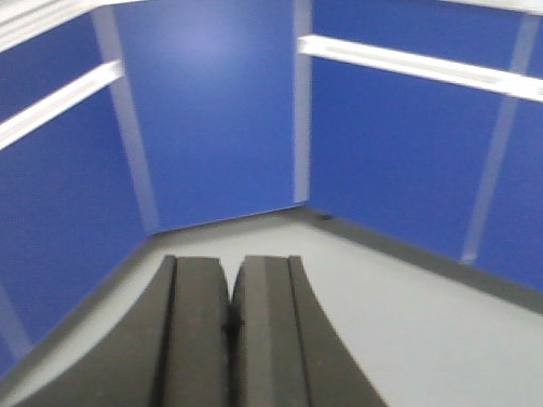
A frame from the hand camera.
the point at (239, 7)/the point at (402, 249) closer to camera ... The point at (239, 7)
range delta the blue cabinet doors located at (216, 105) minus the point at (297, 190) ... -233mm
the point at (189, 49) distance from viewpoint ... 996mm
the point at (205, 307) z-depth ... 102mm
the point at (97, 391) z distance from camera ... 74mm
